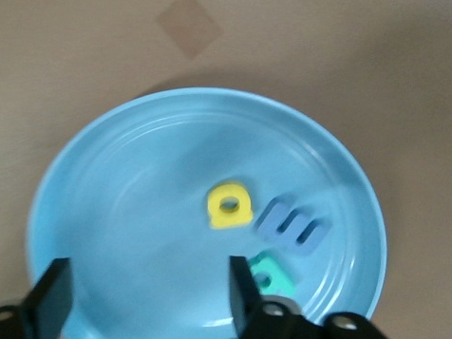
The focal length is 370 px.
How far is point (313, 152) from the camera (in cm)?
19.8
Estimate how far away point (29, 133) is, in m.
0.22
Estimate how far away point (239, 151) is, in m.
0.20
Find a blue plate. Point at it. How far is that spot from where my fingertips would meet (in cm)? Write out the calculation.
Where the fingertips would meet: at (150, 272), depth ≈ 16.4 cm
Blue plate: at (119, 207), depth ≈ 21.8 cm
Ahead = object depth − fingertip depth = 21.8 − 16.4 = 5.4 cm
Right of the fingertips ≈ -2.2 cm
Down from the fingertips ≈ -1.8 cm
Distance = √(ahead² + right² + down²) = √(5.4² + (-2.2)² + (-1.8)²) = 6.1 cm
